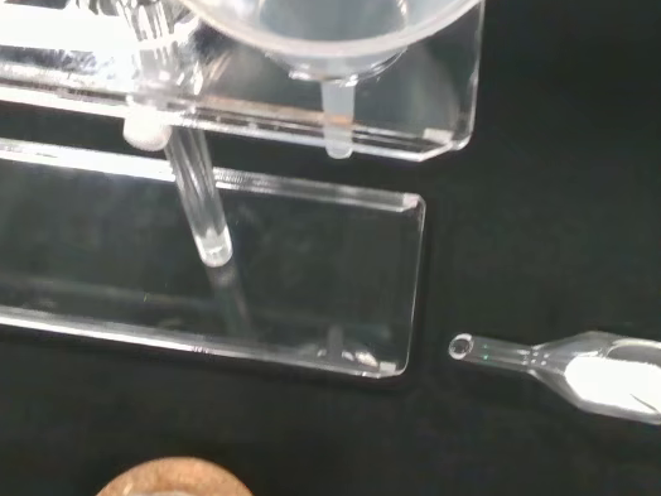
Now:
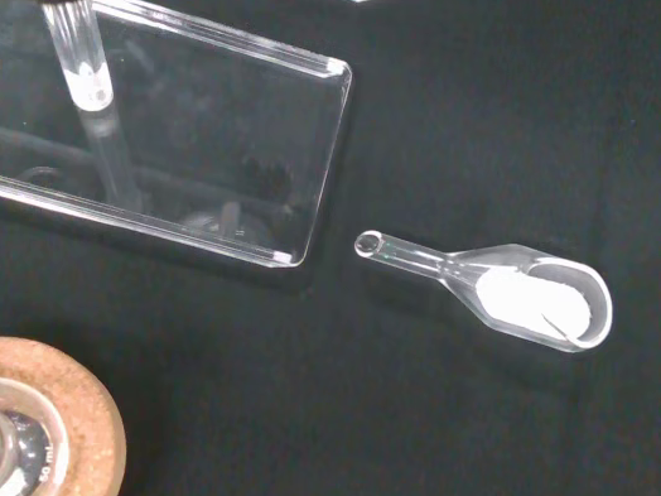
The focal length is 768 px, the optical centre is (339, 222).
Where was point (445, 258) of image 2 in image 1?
[531, 350]
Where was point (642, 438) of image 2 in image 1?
out of view
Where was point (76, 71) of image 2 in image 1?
[203, 235]
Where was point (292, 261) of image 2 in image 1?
[396, 370]
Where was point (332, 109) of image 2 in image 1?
[412, 236]
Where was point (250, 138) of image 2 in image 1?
[346, 269]
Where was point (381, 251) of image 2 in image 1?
[473, 352]
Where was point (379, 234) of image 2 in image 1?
[468, 336]
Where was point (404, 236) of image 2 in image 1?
[491, 335]
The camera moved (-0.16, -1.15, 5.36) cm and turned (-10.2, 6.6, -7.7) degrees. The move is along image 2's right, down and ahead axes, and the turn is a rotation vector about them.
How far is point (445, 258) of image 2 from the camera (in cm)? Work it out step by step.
Same point in image 1: (531, 350)
Lens distortion: small
Without the rotation = (531, 350) rotated by (10.2, -6.6, 7.7) degrees = (428, 229)
Shift in y = 229 - 258 = -29 px
Pixels from centre = 229 - 222 = 7 px
Depth = (focal length * move down - pixels from centre * move ahead) / shift = (768 * (-1.15) - 7 * 5.36) / (-29) = (-883.2 - 37.52) / (-29) = -920.72 / (-29) = 31.7 cm
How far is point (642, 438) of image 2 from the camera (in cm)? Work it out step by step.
Same point in image 1: out of view, so can't triangulate
Depth by eye: about 31.1 cm
